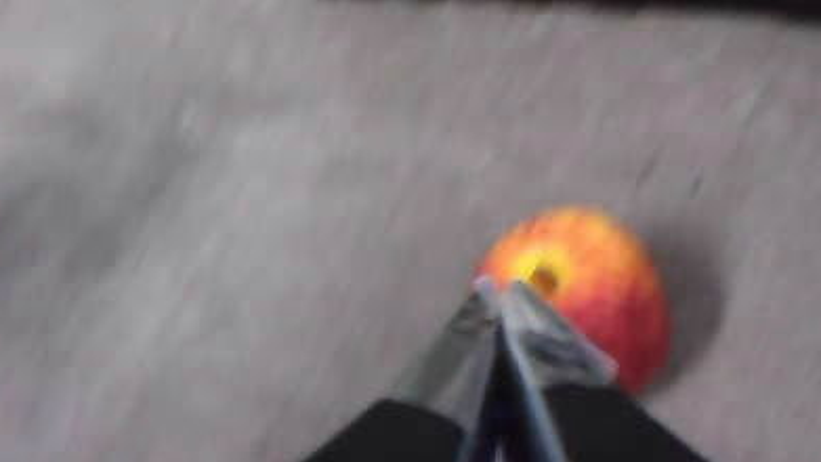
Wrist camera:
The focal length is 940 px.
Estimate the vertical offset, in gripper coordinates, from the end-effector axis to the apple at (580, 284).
Shift 101 mm down.
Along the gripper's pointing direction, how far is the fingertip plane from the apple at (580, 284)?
About 179 mm, forward only.
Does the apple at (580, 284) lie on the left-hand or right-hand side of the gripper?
My answer: right.
